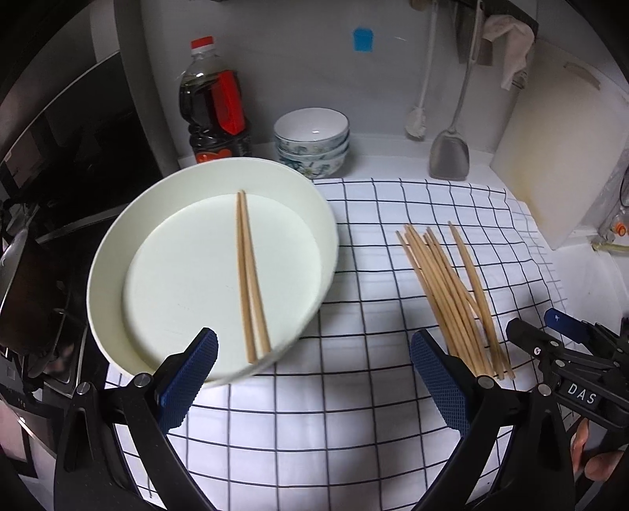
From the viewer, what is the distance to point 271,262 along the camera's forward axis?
260 millimetres

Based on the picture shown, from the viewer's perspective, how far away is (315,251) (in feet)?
0.879

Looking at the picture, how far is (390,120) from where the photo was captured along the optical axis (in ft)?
1.258

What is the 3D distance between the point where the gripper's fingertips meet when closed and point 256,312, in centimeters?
11.0

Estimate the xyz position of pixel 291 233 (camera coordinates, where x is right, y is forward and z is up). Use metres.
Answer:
(-0.028, 0.284, 0.035)

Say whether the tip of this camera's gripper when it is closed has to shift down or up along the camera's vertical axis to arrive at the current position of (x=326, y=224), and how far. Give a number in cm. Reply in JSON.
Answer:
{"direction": "up", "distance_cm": 7.3}

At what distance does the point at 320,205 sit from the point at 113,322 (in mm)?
266

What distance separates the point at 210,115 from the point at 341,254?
261 millimetres

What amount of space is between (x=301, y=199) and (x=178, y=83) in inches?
12.27

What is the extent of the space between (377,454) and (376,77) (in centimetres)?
51.6

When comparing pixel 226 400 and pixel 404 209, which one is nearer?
pixel 226 400

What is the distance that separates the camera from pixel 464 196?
34.7 cm

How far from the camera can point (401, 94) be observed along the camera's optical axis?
0.335m

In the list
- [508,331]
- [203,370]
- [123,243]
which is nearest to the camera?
[203,370]

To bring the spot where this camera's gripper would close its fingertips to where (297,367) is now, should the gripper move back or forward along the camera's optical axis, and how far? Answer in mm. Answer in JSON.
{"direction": "forward", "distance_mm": 88}

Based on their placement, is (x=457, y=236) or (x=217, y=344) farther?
(x=457, y=236)

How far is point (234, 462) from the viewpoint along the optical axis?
0.157 meters

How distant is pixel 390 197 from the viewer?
1.114 feet

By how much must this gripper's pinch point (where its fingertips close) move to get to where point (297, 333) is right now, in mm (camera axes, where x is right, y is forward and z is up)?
(-12, 31, -14)

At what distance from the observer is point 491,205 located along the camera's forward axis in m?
0.343

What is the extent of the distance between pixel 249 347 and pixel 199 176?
0.790 ft

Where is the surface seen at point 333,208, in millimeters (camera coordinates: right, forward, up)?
(27, 332, 77)

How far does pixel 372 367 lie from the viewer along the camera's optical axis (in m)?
0.218

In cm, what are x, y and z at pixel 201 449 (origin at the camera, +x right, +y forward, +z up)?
(-10.9, 16.1, -18.0)

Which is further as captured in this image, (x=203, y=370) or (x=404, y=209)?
(x=404, y=209)

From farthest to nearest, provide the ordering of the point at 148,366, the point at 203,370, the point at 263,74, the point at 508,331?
the point at 263,74, the point at 148,366, the point at 508,331, the point at 203,370

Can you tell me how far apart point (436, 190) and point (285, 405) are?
371 mm
